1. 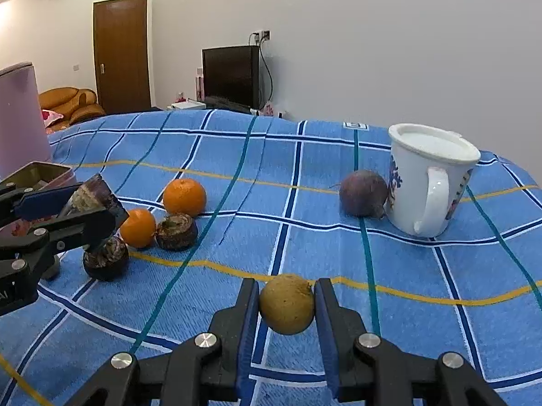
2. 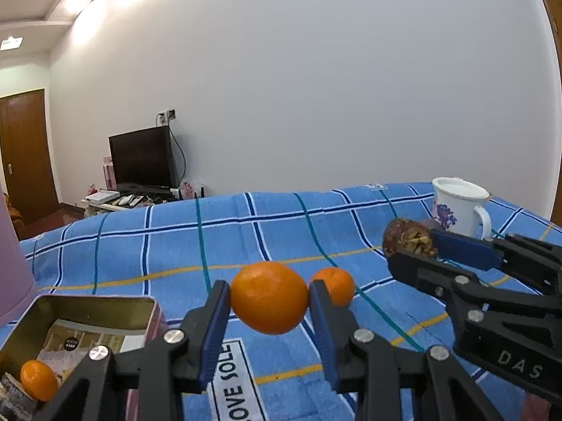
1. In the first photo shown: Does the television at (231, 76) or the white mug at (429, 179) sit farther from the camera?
It would be the television.
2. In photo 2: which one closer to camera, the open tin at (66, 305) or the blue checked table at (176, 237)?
The open tin.
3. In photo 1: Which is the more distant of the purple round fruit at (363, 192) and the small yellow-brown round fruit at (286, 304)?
The purple round fruit is deeper.
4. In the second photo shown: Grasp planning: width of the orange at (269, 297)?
I'd estimate 3.8 cm.
